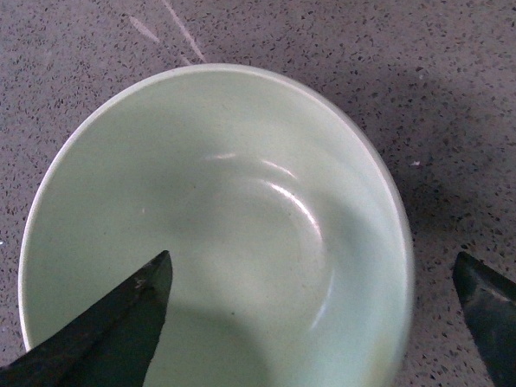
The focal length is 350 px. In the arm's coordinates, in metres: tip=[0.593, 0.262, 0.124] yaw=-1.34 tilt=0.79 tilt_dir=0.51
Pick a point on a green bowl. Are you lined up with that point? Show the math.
Green bowl: at (216, 239)
Where the gripper would land if lowered vertically: (326, 261)
Error right in the picture: about -0.053 m
Error up in the picture: about 0.010 m
Picture right, in the arm's axes = (cos(yaw), sin(yaw)) = (cos(-1.34), sin(-1.34)) = (0.229, -0.973)
Picture up, in the arm's axes = (-sin(yaw), cos(yaw)) = (0.973, 0.229)
Move = error right * picture right + error up * picture up = -0.053 * (0.229, -0.973) + 0.010 * (0.973, 0.229) = (-0.002, 0.054) m
Goal = tip + move = (0.593, 0.262) + (-0.002, 0.054) = (0.591, 0.316) m
Distance to move = sqrt((-0.002)^2 + 0.054^2) = 0.054 m
Lined up (within 0.02 m)? 0.054 >= 0.02, so no
